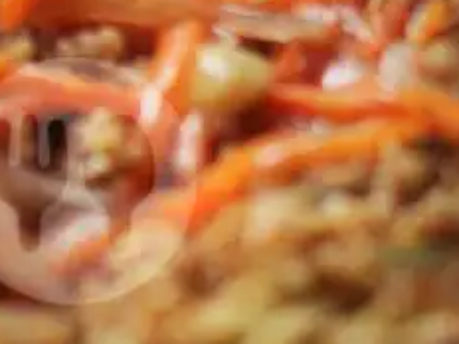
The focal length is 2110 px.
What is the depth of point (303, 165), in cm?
32.6
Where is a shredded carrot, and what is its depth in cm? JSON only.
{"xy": [248, 172], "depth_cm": 32.3}
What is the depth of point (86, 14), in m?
0.358
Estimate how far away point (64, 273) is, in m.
0.317
